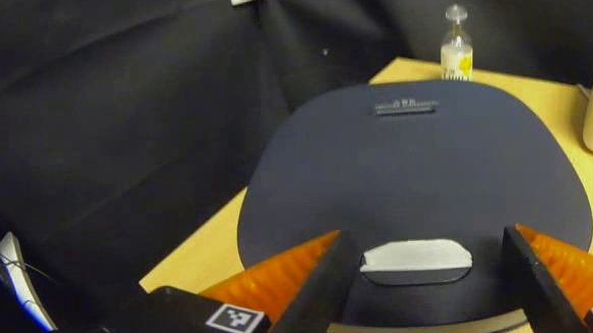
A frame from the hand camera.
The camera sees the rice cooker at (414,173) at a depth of 8 in.
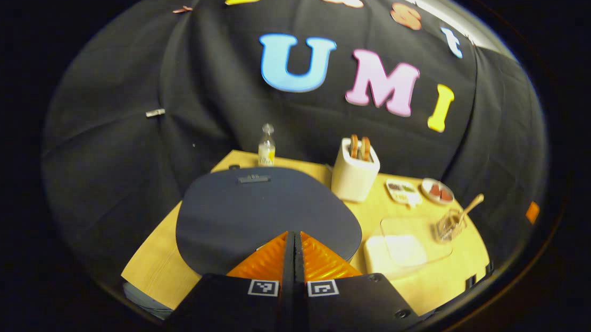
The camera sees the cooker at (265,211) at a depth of 8 in.
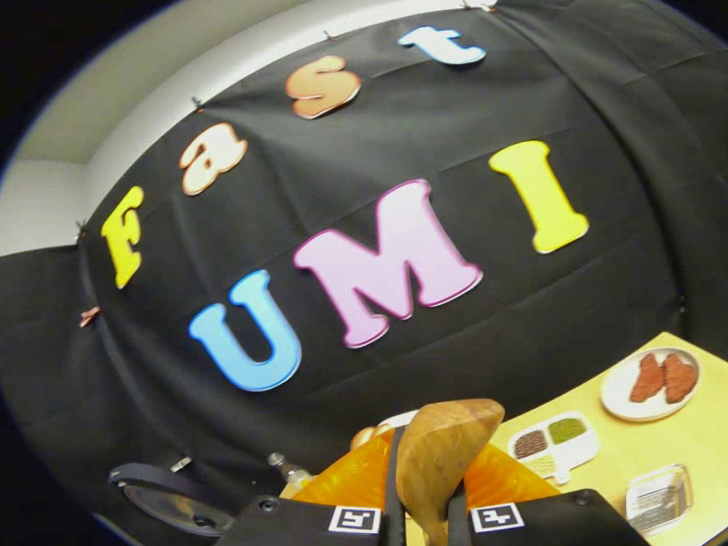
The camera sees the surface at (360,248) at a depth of 26 in.
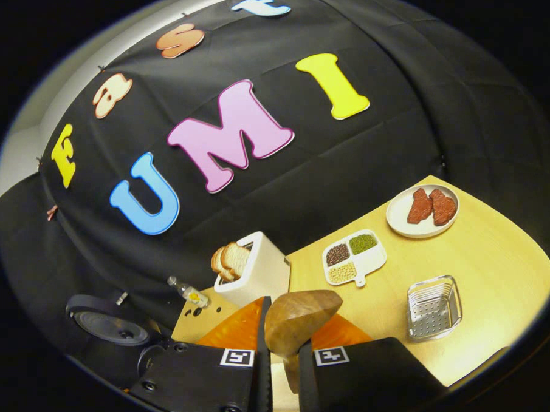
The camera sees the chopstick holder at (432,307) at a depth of 7 in.
